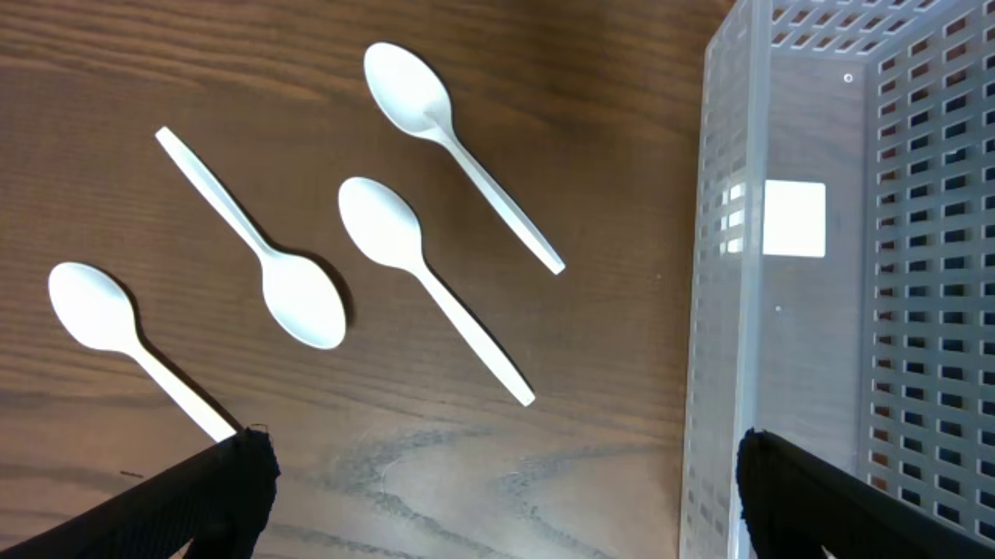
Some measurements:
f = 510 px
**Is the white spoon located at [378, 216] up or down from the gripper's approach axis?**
down

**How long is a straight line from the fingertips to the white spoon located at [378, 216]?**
~224 millimetres

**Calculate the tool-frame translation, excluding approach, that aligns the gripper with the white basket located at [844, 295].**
right by 207 millimetres; down by 69 millimetres

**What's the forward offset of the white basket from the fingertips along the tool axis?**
~196 millimetres

